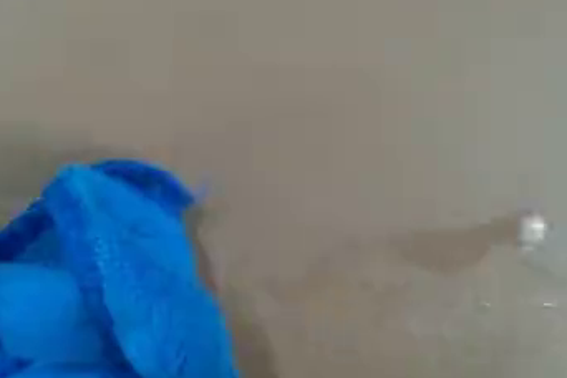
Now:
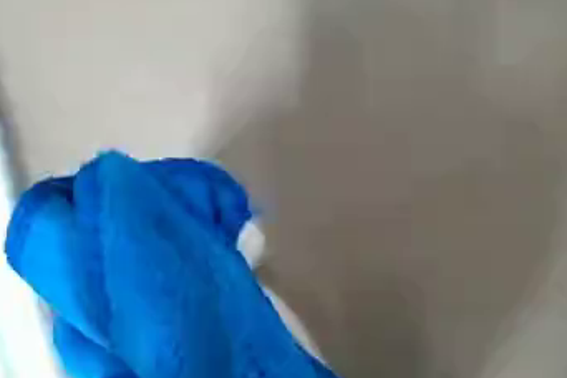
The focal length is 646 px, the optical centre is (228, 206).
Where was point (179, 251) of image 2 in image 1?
moved
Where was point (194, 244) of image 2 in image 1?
moved
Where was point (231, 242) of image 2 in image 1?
moved
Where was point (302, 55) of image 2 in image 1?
out of view
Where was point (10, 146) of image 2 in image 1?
out of view
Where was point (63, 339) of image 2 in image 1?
moved
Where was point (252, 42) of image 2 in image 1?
out of view
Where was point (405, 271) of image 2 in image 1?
out of view
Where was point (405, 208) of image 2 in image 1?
out of view
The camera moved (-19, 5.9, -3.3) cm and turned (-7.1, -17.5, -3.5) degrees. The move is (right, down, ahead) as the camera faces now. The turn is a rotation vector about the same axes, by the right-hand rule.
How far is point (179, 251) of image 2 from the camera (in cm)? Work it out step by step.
In image 1: it moved, so can't triangulate
Depth by eye ≈ 13.6 cm
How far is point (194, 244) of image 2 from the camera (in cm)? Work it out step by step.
In image 1: it moved, so can't triangulate
Depth by eye ≈ 14.1 cm
